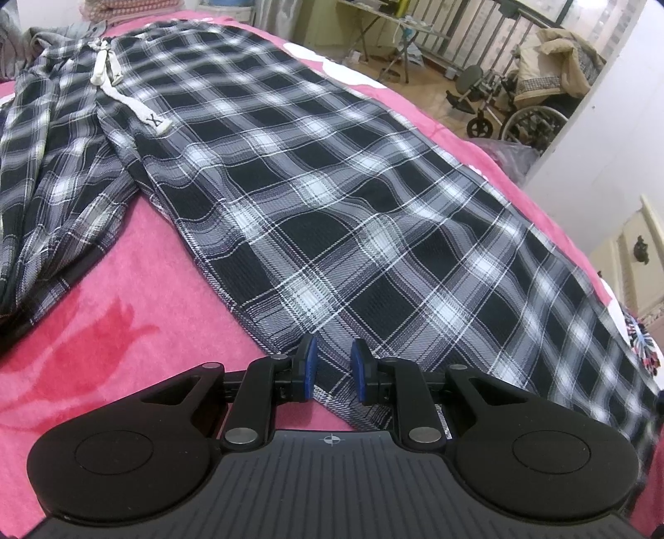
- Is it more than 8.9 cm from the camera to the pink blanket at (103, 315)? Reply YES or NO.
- YES
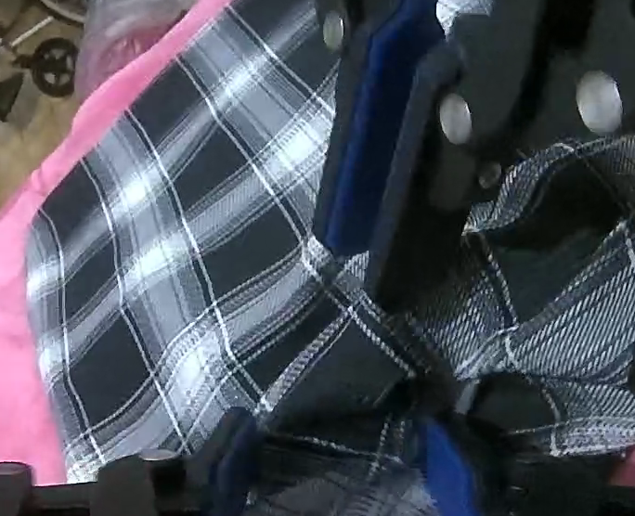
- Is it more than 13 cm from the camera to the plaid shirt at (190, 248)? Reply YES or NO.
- YES
